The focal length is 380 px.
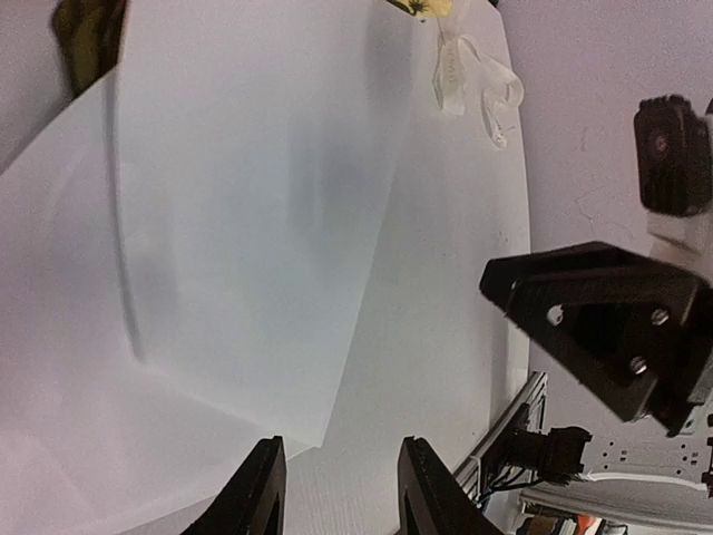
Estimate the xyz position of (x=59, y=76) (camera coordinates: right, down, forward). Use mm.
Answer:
(-134, -86, 127)

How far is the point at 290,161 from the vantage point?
0.764ft

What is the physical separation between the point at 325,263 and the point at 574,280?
0.546ft

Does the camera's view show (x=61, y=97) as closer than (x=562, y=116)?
Yes

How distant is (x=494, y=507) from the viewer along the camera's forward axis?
575mm

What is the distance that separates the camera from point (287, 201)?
0.23 m

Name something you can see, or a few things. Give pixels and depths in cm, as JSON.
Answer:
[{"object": "ribbon", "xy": [451, 83], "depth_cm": 37.9}]

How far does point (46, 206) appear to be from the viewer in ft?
0.43

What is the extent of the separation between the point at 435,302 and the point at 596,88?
0.51 metres

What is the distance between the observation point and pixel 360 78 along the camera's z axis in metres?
0.28

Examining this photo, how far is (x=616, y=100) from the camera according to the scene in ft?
1.63

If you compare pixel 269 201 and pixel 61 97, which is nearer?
pixel 61 97

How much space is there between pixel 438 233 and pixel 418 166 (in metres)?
0.07

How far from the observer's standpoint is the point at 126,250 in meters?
0.16

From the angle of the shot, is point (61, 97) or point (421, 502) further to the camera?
point (61, 97)

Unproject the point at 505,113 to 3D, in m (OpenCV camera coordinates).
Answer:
(0.244, -0.227, 0.521)

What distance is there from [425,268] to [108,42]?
30.7cm

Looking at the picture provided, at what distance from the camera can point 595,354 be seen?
12.6 centimetres
